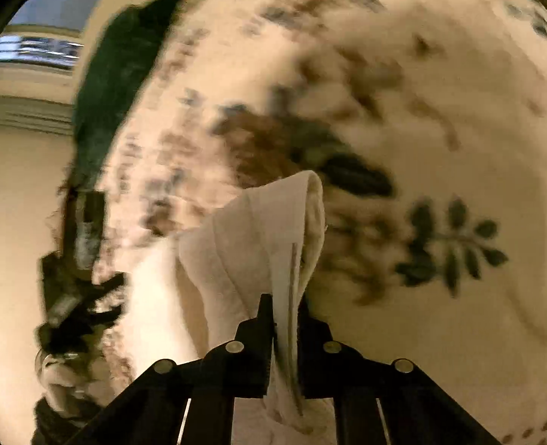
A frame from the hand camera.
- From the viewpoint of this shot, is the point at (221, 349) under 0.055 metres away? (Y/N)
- N
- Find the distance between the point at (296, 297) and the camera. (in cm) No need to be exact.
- 9 centimetres
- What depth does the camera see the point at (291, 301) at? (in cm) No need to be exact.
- 9 centimetres
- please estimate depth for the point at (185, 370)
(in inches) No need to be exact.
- 2 inches
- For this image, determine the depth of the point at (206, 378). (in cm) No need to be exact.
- 5 centimetres
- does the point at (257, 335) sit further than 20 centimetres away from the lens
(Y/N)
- N
